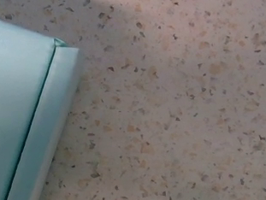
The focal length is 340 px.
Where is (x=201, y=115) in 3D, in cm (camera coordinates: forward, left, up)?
(13.7, -2.6, -0.7)

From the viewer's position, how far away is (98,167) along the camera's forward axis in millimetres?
130

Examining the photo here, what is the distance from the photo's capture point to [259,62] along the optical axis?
0.141 meters

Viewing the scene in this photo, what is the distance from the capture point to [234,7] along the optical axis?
0.143m

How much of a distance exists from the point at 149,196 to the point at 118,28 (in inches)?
2.65

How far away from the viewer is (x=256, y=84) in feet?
0.460

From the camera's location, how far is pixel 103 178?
13.0 centimetres

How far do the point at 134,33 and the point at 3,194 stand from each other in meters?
0.082

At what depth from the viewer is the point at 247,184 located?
0.135m

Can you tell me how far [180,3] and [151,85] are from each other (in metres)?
0.034

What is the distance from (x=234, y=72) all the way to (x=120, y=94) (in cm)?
4.5

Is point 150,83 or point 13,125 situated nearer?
point 13,125

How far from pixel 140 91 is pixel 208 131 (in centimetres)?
3.1

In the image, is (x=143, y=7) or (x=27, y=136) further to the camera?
(x=143, y=7)

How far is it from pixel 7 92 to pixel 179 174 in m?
0.076

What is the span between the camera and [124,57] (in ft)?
0.448

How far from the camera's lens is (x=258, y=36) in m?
0.143

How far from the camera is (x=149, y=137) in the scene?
0.134 meters

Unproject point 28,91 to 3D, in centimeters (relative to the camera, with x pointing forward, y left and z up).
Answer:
(8.9, 2.8, 0.3)

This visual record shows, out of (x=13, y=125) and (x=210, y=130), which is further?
(x=210, y=130)

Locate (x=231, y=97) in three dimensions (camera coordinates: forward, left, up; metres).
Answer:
(0.139, -0.038, 0.001)
